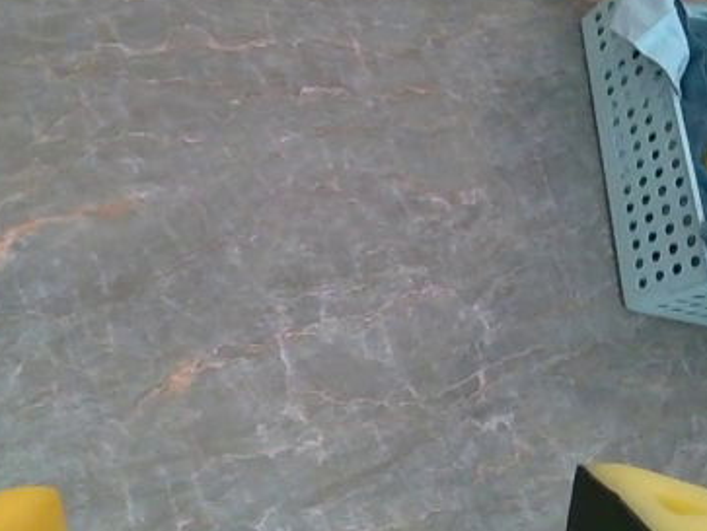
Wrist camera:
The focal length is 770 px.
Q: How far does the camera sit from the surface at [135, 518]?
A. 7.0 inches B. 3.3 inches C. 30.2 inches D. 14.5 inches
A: D
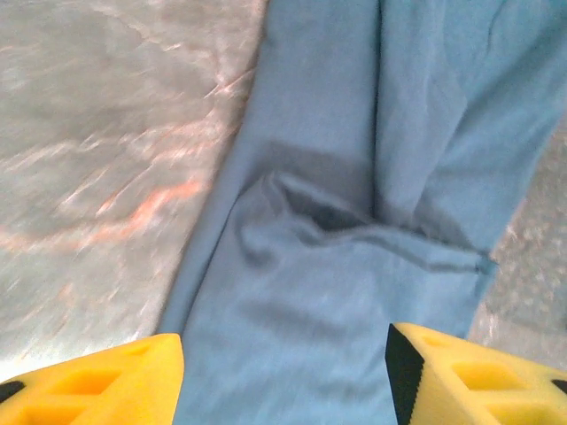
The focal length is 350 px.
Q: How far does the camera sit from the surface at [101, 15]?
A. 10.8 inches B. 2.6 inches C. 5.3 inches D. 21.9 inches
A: C
